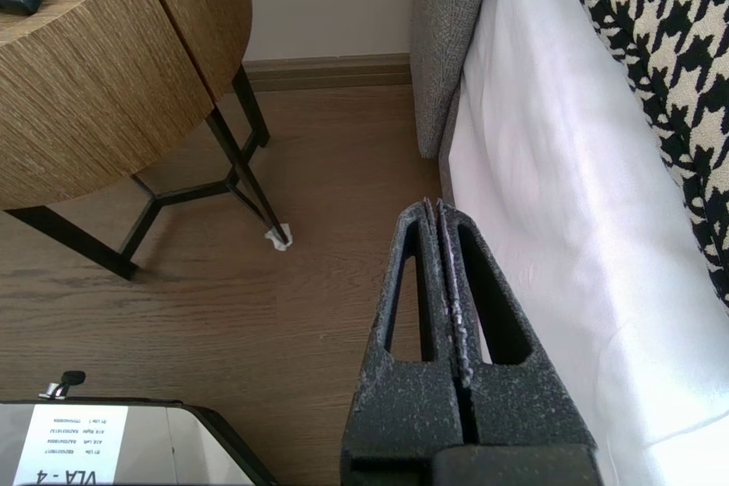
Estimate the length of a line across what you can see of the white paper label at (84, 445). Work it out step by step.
True size ≈ 10.8 cm
Edge pixels: (23, 444), (119, 447)
Size in pixels = √((119 - 23)² + (447 - 444)²) = 96 px
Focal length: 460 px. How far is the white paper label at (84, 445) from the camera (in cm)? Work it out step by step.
Depth = focal length × true size / size in pixels = 460 × 10.8 / 96 = 51.8 cm
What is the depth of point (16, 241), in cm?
82.7
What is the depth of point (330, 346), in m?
0.774
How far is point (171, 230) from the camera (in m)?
0.835
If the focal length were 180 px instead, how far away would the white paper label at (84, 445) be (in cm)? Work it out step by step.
Depth = focal length × true size / size in pixels = 180 × 10.8 / 96 = 20.3 cm
